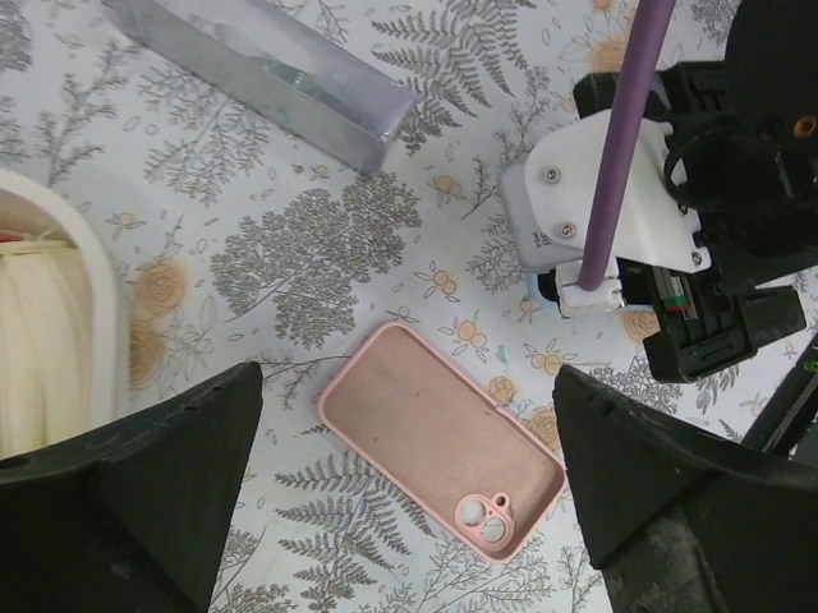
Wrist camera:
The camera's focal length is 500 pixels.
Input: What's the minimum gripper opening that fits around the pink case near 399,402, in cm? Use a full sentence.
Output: To grasp the pink case near 399,402, the gripper must open about 8 cm.
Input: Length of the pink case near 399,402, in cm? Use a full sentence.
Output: Taking its longest dimension, the pink case near 399,402 measures about 15 cm.
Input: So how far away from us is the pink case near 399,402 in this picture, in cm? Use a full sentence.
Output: The pink case near 399,402 has a depth from the camera of 30 cm.
